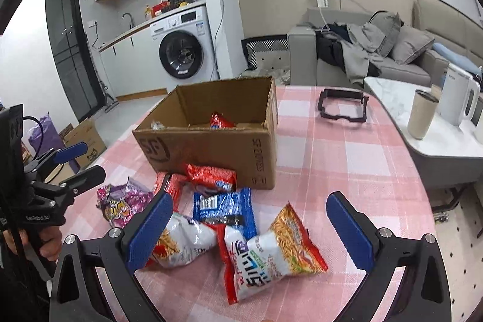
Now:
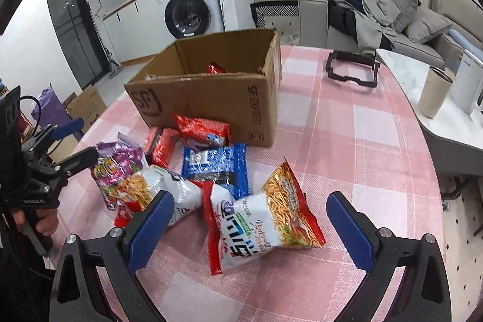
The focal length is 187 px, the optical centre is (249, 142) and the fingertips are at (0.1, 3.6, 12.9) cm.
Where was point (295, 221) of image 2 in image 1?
[301, 253]
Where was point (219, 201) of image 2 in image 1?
[233, 241]
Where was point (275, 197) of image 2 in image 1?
[282, 235]
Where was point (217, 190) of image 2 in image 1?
[229, 232]
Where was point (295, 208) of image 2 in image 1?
[300, 242]
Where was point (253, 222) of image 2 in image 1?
[265, 257]
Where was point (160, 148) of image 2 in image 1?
[169, 192]
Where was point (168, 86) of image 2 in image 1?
[177, 137]
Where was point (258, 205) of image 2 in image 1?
[269, 243]
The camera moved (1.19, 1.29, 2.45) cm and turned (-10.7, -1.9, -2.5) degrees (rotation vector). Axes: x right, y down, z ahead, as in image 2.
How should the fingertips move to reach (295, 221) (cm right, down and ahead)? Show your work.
Match in image 1: (301, 253)
Lens distortion: too large to triangulate
Depth: about 12.7 cm
Right of the camera: about 3.5 cm
Down from the camera: about 5.9 cm
Offset = (right, down, depth) - fingertips = (3.5, 5.9, 12.7) - (0.1, 3.6, 12.9) = (3.4, 2.3, -0.2) cm
Would closing now pinch that exact spot? no
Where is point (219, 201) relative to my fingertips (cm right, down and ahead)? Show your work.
Match in image 1: (233, 241)
Lens distortion: noticeable, but triangulation still works here
Without the rotation = (233, 241) rotated by (10.7, 1.9, 2.5) degrees = (237, 199)
Shift in x = 237 - 219 = 18 px
Pixels from centre = 237 - 249 = -12 px
Depth = (focal length * move right - pixels from centre * move ahead) / shift = (187 * 1.19 - (-12) * 2.45) / 18 = (222.53 - (-29.4)) / 18 = 251.93 / 18 = 14.0 cm
Right of the camera: about -2.4 cm
Down from the camera: about 4.6 cm
Offset = (right, down, depth) - fingertips = (-2.4, 4.6, 14.0) - (0.1, 3.6, 12.9) = (-2.5, 1.0, 1.1) cm
Would closing now pinch that exact spot? maybe
